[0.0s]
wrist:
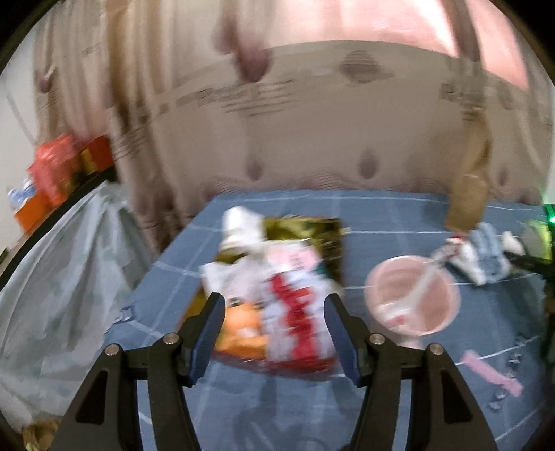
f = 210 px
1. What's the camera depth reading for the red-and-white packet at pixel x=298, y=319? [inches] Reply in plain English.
As far as I can tell, the red-and-white packet at pixel x=298, y=319 is 7.2 inches from the camera.
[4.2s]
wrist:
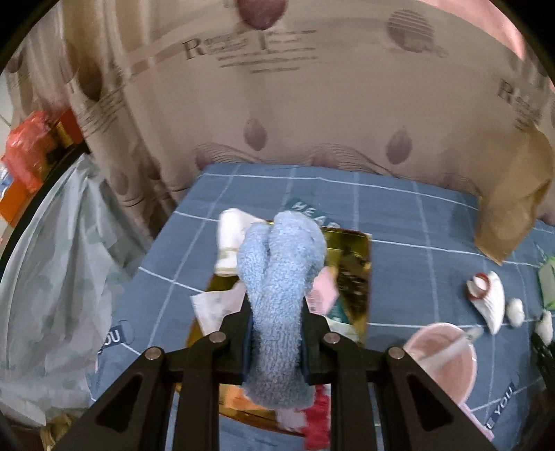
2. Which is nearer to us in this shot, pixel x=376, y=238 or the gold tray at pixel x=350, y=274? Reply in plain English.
Of pixel x=376, y=238 and the gold tray at pixel x=350, y=274, the camera is closer to the gold tray at pixel x=350, y=274.
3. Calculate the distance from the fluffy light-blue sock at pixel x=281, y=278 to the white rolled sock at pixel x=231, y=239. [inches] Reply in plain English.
The 3D distance between the fluffy light-blue sock at pixel x=281, y=278 and the white rolled sock at pixel x=231, y=239 comes to 6.2 inches.
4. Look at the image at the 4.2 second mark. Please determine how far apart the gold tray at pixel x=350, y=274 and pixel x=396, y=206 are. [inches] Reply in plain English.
Pixel x=396, y=206 lies at a distance from the gold tray at pixel x=350, y=274 of about 7.7 inches.
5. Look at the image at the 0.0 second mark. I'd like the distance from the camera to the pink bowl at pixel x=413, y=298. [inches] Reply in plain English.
The distance from the camera to the pink bowl at pixel x=413, y=298 is 7.6 inches.
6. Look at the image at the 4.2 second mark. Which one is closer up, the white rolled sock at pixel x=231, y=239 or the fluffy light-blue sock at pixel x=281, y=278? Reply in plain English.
The white rolled sock at pixel x=231, y=239 and the fluffy light-blue sock at pixel x=281, y=278 differ in depth, and the closer of them is the fluffy light-blue sock.
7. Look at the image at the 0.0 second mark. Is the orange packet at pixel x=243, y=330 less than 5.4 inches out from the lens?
nope
